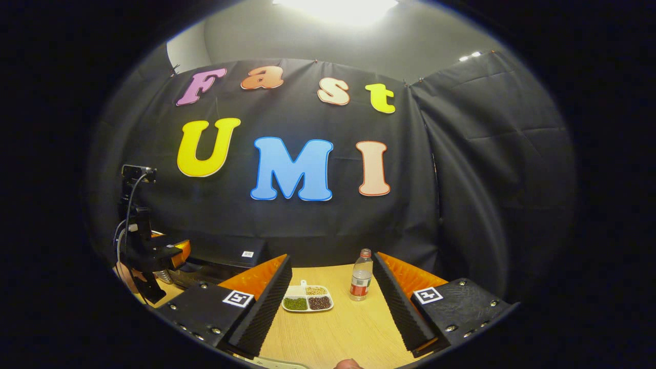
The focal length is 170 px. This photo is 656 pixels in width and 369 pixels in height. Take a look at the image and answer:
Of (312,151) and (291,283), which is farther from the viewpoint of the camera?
(312,151)

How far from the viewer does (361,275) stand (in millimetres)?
401

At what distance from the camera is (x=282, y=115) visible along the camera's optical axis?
650mm

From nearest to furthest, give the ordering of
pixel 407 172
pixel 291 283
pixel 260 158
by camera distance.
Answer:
pixel 291 283 < pixel 260 158 < pixel 407 172

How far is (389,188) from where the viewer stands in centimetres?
76.4

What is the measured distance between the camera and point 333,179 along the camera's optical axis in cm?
69.2

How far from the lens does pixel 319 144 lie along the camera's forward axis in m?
0.682

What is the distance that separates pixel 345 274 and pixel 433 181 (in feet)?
2.329

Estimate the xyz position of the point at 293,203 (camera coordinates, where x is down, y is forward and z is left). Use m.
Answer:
(0.072, 0.644, 0.144)

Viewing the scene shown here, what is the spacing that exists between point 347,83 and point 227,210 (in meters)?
0.979

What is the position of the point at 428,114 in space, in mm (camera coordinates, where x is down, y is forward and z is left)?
(-536, 806, -634)

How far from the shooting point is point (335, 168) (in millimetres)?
698

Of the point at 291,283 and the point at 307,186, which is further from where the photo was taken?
the point at 307,186

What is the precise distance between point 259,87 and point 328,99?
372mm

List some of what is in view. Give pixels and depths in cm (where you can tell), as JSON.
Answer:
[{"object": "table", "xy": [333, 333]}, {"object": "plastic bottle", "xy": [361, 275], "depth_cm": 40.1}, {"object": "oven", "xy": [225, 254], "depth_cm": 34.2}]

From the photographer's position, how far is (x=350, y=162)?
719 millimetres

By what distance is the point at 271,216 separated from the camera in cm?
61.6

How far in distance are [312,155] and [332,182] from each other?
153 millimetres
